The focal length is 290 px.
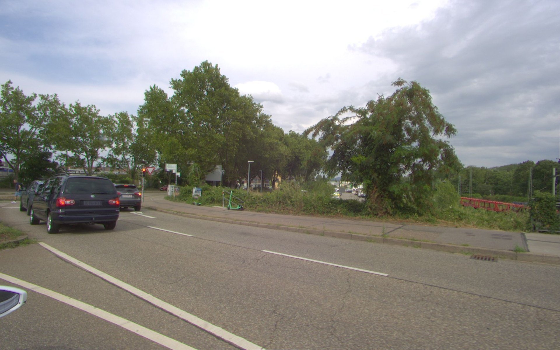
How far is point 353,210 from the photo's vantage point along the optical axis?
14.5 metres

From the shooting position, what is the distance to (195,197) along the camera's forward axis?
75.6 feet

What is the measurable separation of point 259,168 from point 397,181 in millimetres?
46823

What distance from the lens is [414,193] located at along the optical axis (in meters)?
12.2

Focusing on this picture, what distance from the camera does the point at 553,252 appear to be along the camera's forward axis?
21.3 feet

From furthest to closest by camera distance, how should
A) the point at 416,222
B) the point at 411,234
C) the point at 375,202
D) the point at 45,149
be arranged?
the point at 45,149, the point at 375,202, the point at 416,222, the point at 411,234

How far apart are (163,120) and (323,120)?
1514 inches

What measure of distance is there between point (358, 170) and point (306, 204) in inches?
141

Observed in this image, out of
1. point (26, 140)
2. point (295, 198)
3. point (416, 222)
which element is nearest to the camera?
point (416, 222)

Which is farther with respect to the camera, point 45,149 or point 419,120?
point 45,149

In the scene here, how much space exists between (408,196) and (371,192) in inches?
60.7

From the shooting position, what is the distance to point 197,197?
23.3m

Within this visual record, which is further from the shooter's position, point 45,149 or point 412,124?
point 45,149

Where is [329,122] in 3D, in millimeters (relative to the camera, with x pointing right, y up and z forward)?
(2054, 2319, 11933)

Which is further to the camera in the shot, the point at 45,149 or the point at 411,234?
the point at 45,149

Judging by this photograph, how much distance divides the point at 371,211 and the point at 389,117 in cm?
468

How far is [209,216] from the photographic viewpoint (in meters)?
13.9

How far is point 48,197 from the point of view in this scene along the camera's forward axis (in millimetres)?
8848

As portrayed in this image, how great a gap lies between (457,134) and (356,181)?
4345 millimetres

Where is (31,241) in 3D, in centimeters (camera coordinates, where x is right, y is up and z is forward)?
(-605, -144, 697)

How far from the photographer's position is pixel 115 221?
953cm

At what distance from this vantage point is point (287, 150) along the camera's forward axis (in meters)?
69.1

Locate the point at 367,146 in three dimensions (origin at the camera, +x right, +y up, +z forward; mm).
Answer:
(4138, 1541, 13531)
